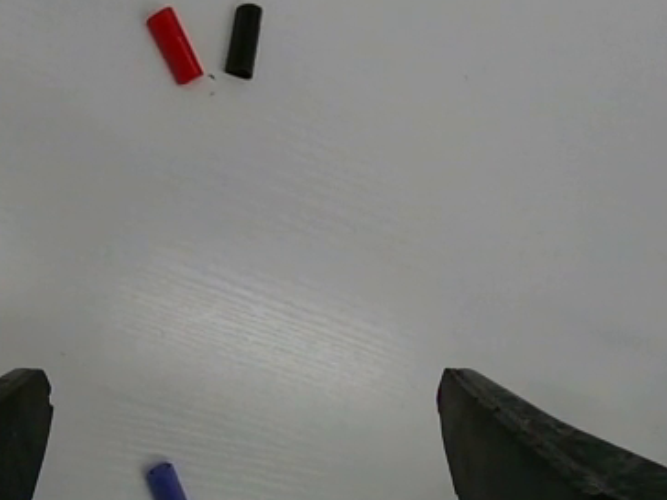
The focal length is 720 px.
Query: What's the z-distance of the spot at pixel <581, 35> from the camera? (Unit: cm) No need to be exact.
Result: 44 centimeters
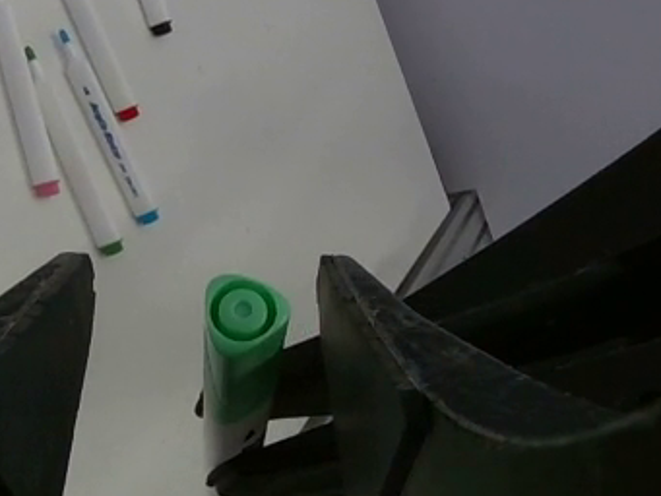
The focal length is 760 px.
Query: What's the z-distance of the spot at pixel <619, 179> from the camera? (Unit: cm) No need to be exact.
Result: 16 centimeters
